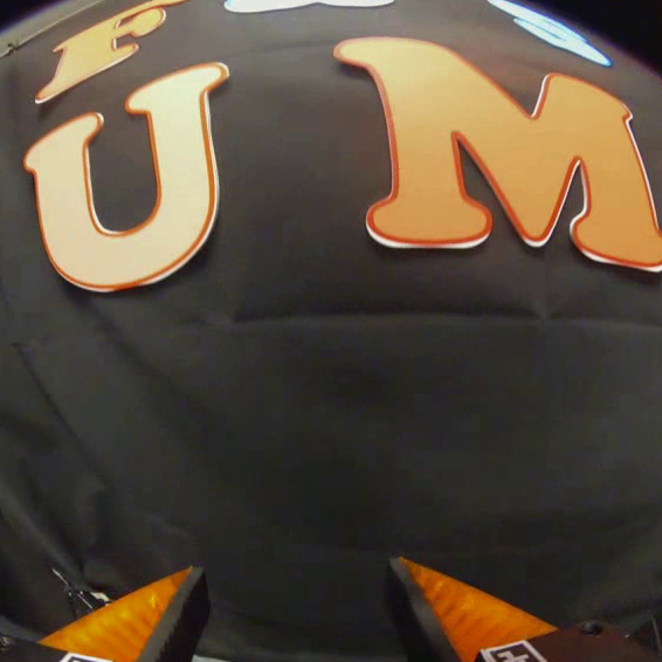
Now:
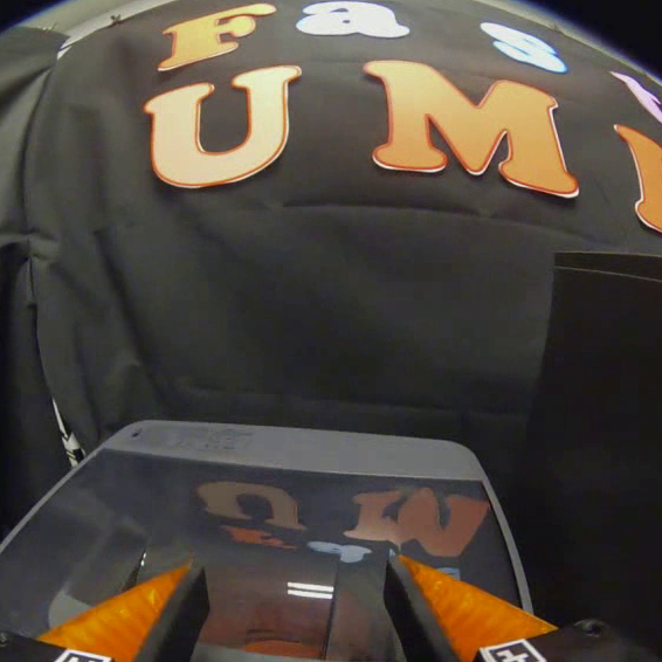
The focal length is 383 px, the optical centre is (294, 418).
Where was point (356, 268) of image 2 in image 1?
[345, 391]
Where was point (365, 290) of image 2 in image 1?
[358, 416]
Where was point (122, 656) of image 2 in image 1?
on the gripper
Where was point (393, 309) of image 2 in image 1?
[392, 436]
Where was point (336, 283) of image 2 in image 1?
[322, 409]
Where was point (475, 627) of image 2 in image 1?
on the gripper
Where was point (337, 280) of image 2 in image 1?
[323, 405]
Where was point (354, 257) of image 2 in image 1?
[343, 378]
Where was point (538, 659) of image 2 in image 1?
on the gripper
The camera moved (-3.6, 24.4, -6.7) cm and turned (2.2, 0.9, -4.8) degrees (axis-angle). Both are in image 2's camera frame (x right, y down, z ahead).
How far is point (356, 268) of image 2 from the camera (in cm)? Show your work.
In image 1: (345, 391)
Lens distortion: too large to triangulate
Depth ≈ 53.1 cm
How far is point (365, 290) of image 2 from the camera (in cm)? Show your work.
In image 1: (358, 416)
Lens distortion: too large to triangulate
Depth ≈ 54.2 cm
